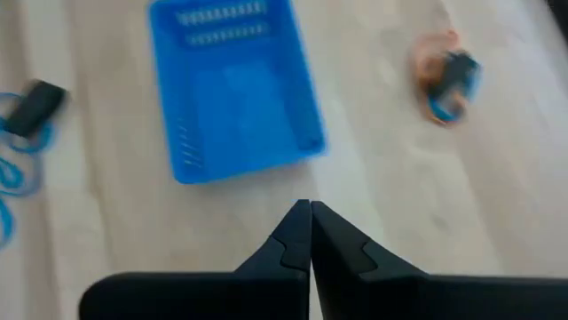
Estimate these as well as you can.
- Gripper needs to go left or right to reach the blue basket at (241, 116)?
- left
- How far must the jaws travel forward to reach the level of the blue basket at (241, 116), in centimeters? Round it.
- ~18 centimeters
